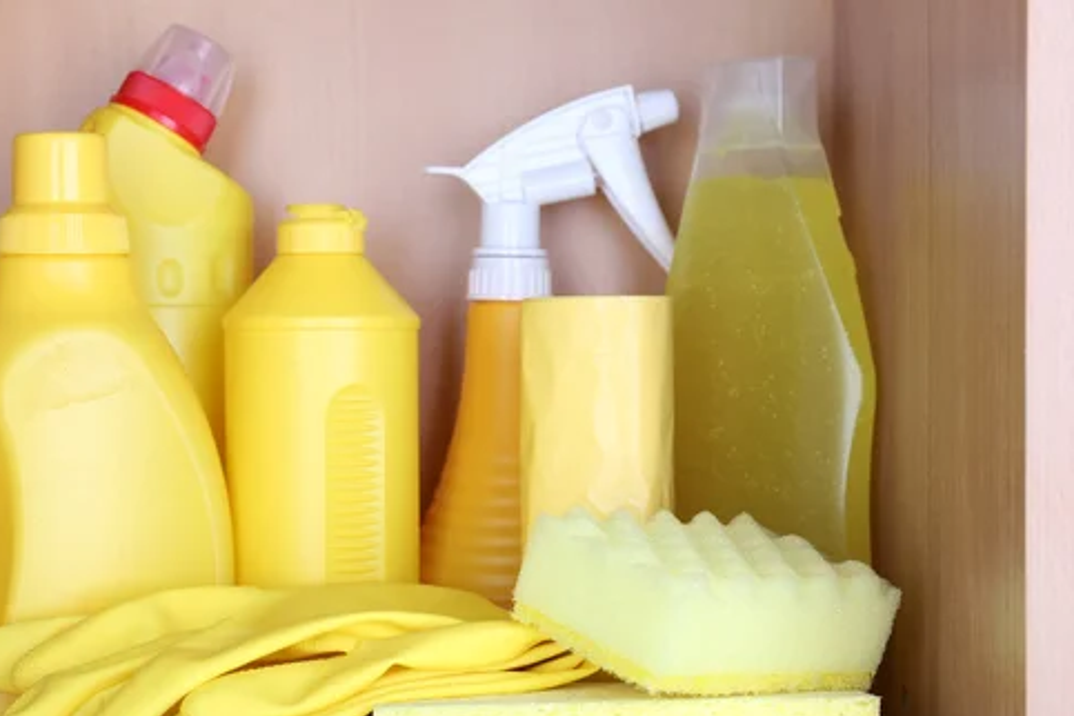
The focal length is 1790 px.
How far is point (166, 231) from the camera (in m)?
0.857
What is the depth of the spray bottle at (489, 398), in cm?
86.5
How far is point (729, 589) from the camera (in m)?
0.656
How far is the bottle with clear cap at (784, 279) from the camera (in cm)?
83.2
